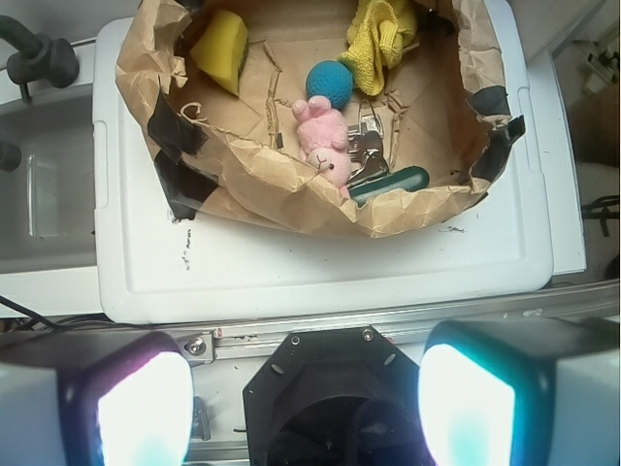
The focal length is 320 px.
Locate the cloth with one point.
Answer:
[380,37]

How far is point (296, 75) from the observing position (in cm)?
28.5

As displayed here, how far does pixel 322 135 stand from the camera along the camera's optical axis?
255 millimetres

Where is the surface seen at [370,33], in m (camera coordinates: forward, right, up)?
(0.256, 0.062, 0.169)

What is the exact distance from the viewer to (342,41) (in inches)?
11.40

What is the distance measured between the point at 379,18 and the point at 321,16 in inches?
2.37

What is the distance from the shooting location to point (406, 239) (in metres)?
0.285

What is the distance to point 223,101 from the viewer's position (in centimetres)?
28.4

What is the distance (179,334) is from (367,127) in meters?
0.246

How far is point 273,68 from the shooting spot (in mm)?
287

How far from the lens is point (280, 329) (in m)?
0.284

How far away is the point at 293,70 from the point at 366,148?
9.9 centimetres

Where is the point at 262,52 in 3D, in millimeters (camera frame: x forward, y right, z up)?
(288, -30, 170)

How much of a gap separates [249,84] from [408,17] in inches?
5.74

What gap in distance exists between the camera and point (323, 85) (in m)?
0.263
